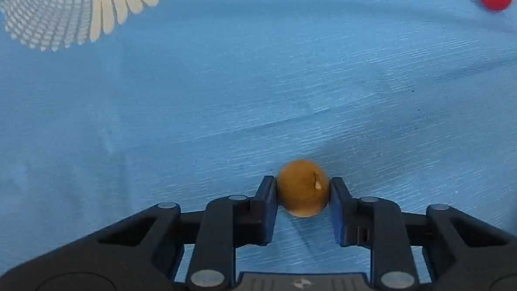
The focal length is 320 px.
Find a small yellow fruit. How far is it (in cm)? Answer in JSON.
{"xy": [303, 183], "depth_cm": 14.0}
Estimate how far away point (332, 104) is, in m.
0.187
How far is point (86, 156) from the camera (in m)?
0.165
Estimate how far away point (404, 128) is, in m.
0.180
